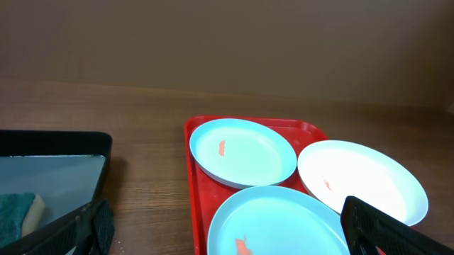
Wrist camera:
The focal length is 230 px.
The sideways correction needed to align the end effector with the smeared plate at (245,156) is 32 millimetres to the right.
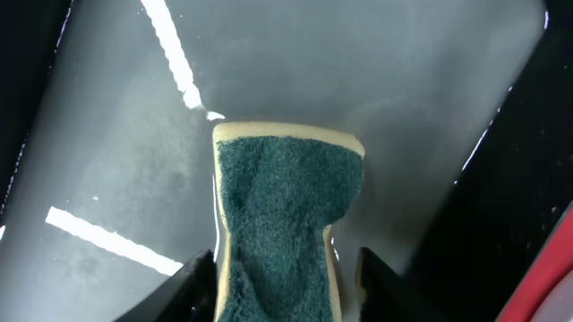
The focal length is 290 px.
The sideways correction needed to align the end effector with the sponge is 2 millimetres to the right.
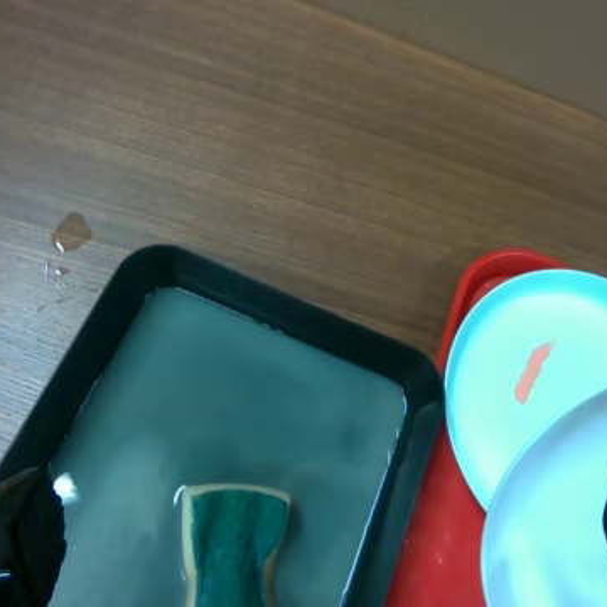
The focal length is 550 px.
The sideways correction needed to align the end effector with the green sponge is 48 millimetres to the left.
